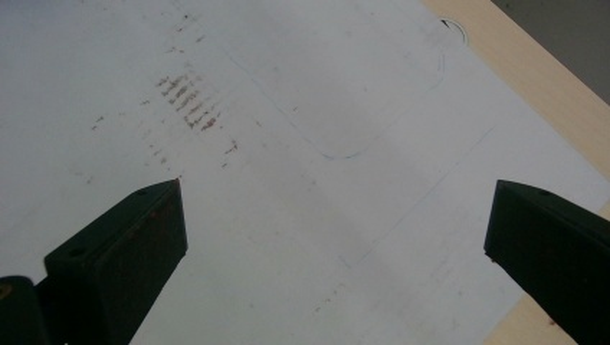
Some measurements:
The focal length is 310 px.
**Question:** Guess how far the surface at x=348, y=137 is from the lens.
**Answer:** about 306 millimetres

**Question:** How much farther away does the surface at x=324, y=82 sit than the surface at x=216, y=312?
**Answer:** about 51 millimetres

**Question:** How far away does the surface at x=485, y=38 sit from the point where this was shot?
**Answer:** about 344 millimetres

**Question:** What's the camera depth reading for the surface at x=262, y=28?
**Answer:** about 329 millimetres

